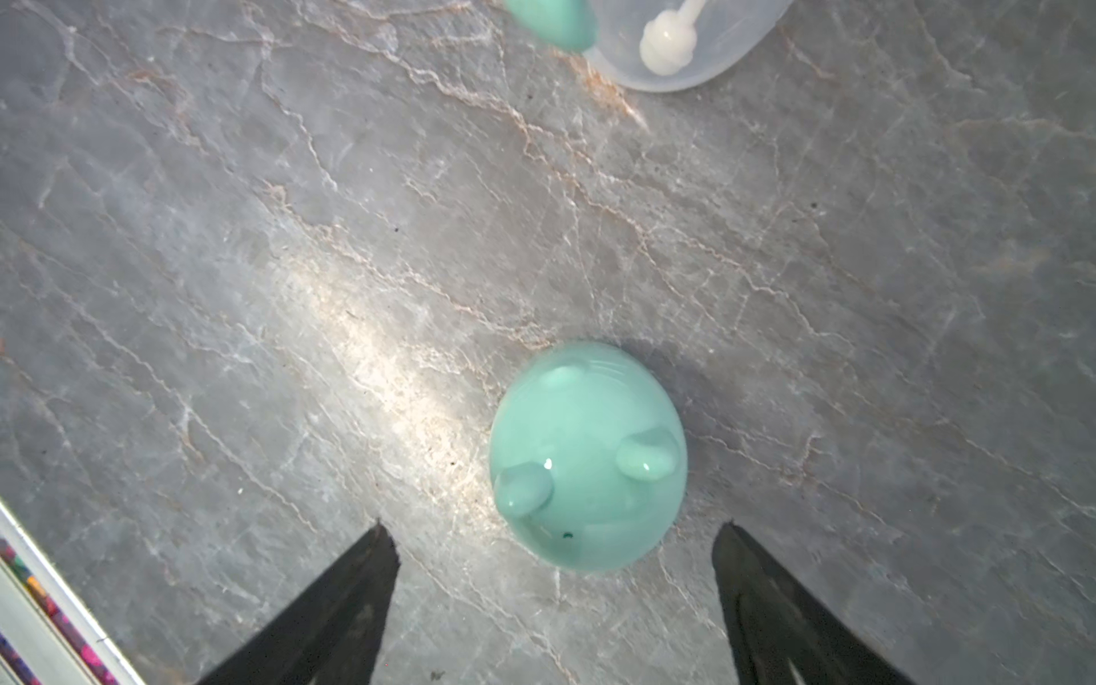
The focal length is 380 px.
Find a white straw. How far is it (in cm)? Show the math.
Position in the image: (667, 38)
Opposite edges: (643, 29), (696, 41)
Apparent span = √((696 − 643)² + (41 − 29)²) = 54 px
Actual span ≈ 1.9 cm
Distance from the camera = focal length × actual span / apparent span = 380 × 1.9 / 54 = 13.4 cm
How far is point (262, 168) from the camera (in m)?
0.151
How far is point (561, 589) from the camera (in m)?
0.155
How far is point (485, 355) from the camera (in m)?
0.151
